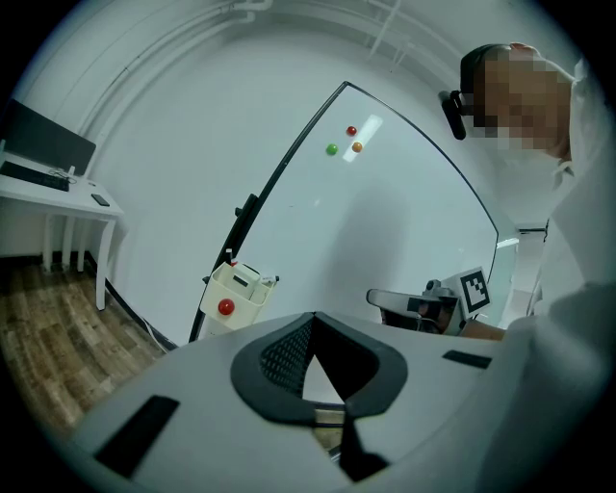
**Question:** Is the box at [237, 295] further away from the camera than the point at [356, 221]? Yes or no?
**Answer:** no

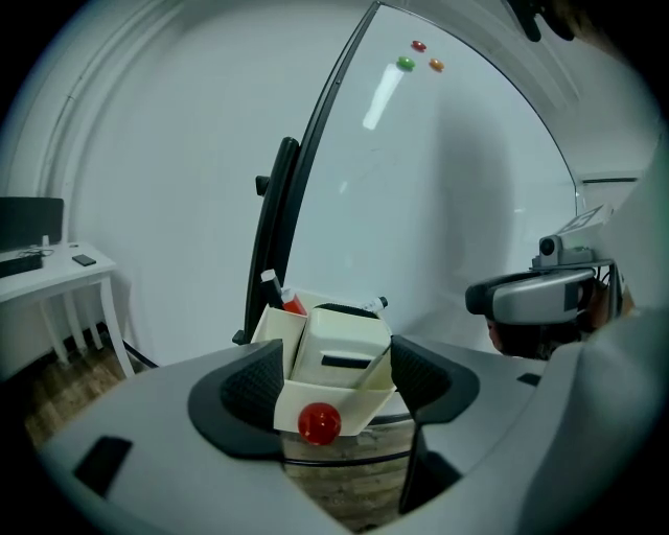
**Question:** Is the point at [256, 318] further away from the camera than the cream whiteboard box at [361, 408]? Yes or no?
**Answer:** yes

